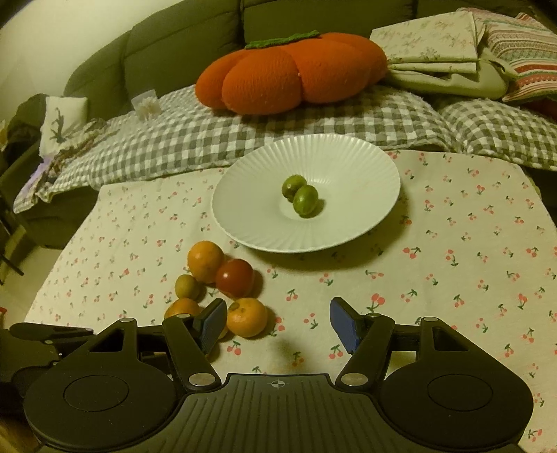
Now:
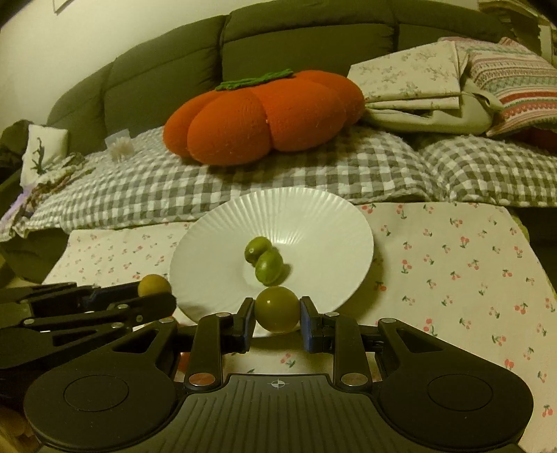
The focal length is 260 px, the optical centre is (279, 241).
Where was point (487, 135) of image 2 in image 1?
[503, 100]
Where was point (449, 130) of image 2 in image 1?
[466, 93]
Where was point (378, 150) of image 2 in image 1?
[400, 105]
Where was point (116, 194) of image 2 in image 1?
[148, 147]
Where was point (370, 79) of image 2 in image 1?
[391, 43]
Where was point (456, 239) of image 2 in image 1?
[473, 186]
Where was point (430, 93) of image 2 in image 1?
[448, 58]
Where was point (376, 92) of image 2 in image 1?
[397, 54]
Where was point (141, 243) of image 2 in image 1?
[176, 189]
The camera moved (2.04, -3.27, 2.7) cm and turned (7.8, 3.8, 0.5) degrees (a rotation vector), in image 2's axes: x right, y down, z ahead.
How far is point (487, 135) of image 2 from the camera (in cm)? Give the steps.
Match in image 1: (503, 100)
Lens distortion: too large to triangulate
Depth by eye ≈ 34.6 cm
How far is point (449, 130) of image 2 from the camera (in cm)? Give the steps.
Match in image 1: (466, 93)
Lens distortion: too large to triangulate
Depth by eye ≈ 37.7 cm
